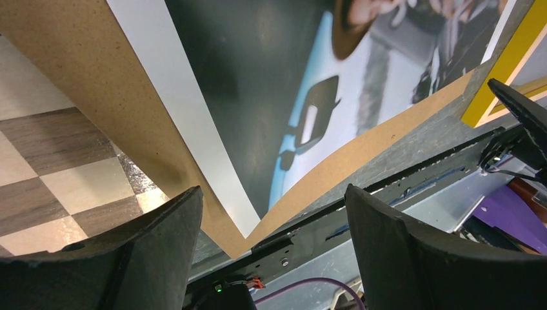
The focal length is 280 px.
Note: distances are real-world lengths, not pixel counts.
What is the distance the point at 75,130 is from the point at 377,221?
0.126 meters

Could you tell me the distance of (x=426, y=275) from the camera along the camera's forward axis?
0.227 ft

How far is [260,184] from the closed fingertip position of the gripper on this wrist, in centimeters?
4.7

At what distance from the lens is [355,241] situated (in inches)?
5.11

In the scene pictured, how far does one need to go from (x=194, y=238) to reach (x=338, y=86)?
12.5cm

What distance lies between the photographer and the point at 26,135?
0.352 feet

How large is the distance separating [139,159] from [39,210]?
5.6 centimetres

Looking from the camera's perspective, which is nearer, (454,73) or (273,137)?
(273,137)

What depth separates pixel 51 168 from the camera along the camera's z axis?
0.120 metres

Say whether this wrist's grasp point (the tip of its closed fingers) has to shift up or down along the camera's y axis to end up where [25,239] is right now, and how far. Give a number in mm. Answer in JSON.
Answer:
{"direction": "down", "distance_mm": 24}

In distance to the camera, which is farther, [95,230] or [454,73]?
[454,73]

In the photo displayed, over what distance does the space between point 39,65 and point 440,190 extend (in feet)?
1.959

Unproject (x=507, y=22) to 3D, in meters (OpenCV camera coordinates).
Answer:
(0.219, -0.127, 0.265)

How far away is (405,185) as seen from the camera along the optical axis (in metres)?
0.421

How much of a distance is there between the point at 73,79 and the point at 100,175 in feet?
0.184

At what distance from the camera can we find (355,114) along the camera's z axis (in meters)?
0.213

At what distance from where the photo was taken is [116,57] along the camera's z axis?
3.81 inches

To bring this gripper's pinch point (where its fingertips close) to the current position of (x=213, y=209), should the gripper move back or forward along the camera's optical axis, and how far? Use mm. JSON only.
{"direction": "forward", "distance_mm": 34}

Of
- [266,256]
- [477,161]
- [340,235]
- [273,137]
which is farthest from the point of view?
[477,161]

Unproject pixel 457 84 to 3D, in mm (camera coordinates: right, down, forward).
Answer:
(186, -75, 287)

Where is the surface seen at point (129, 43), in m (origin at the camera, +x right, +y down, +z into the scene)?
(-0.052, -0.039, 0.097)

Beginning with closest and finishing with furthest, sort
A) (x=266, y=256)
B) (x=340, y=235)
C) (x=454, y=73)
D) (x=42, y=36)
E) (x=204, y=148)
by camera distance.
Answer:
(x=42, y=36)
(x=204, y=148)
(x=454, y=73)
(x=266, y=256)
(x=340, y=235)

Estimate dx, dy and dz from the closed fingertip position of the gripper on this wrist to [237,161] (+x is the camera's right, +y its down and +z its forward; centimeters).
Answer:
(-2.2, -1.5, 1.7)

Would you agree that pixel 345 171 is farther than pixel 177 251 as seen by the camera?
Yes

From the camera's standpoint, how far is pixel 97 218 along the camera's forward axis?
0.151 m

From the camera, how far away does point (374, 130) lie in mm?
248

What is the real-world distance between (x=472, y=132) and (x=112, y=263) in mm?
489
